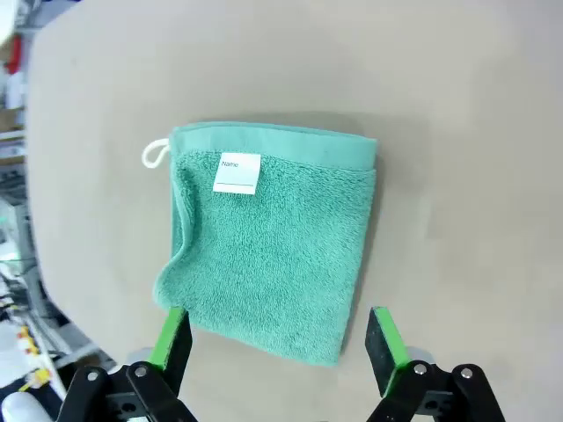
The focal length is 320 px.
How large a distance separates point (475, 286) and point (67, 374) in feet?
7.271

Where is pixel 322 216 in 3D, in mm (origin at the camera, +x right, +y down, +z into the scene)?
(25, -1, 204)

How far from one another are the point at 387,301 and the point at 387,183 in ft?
0.279

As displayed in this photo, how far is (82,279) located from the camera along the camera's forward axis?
0.462m

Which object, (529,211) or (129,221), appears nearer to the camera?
(529,211)

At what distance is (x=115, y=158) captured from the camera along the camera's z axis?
335 millimetres

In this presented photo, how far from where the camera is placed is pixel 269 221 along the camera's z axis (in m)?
0.223

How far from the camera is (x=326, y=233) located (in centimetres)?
20.6

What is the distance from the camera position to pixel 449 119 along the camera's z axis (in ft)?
0.564

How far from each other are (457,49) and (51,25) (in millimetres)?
630

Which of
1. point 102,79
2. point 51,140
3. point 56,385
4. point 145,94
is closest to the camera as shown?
point 145,94

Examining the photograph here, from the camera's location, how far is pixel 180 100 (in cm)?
26.8

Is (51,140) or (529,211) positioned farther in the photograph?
(51,140)

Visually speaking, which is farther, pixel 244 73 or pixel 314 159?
pixel 244 73

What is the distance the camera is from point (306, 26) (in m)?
0.200

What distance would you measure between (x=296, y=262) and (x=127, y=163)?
0.232 meters

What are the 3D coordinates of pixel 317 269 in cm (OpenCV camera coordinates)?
(2.4, 3.5, 21.6)

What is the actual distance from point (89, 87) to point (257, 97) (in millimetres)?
275

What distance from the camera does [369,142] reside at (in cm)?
18.0

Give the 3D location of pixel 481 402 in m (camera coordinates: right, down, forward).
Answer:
(0.057, 0.052, 0.067)

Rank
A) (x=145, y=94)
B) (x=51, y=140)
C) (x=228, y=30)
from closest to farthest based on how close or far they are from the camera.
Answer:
(x=228, y=30) < (x=145, y=94) < (x=51, y=140)

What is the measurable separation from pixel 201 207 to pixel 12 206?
150.2cm

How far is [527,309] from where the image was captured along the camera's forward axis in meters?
0.165
